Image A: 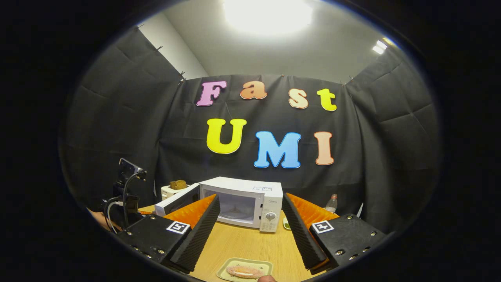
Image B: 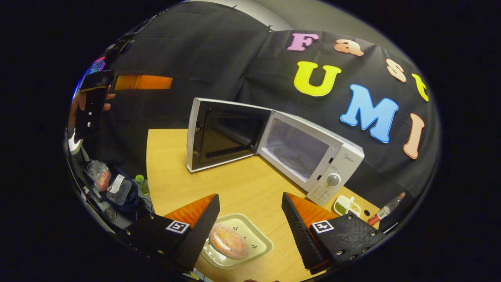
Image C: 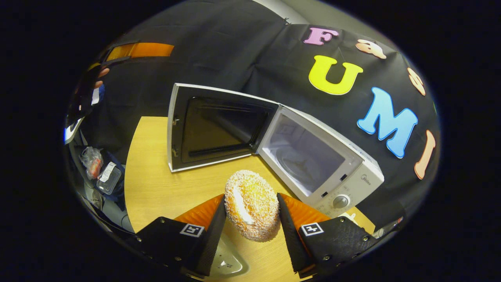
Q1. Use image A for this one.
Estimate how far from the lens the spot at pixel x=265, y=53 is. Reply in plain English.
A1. The spot at pixel x=265, y=53 sits 175.4 cm from the camera.

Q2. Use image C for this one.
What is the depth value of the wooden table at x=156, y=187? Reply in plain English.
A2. Measured from the camera, the wooden table at x=156, y=187 is 21.0 cm away.

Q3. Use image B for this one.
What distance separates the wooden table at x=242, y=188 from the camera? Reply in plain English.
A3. The estimated depth of the wooden table at x=242, y=188 from the camera is 35.5 cm.

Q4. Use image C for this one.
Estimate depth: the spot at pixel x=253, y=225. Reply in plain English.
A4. From the lens, the spot at pixel x=253, y=225 is about 9.5 cm away.

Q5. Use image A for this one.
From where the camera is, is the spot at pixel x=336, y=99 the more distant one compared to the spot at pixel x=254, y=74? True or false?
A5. False.

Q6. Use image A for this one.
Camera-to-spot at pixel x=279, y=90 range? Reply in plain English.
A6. From where the picture was taken, the spot at pixel x=279, y=90 is about 102.2 cm away.

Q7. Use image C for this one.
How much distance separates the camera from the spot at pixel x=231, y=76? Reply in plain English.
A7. The spot at pixel x=231, y=76 appears at a camera distance of 99.2 cm.

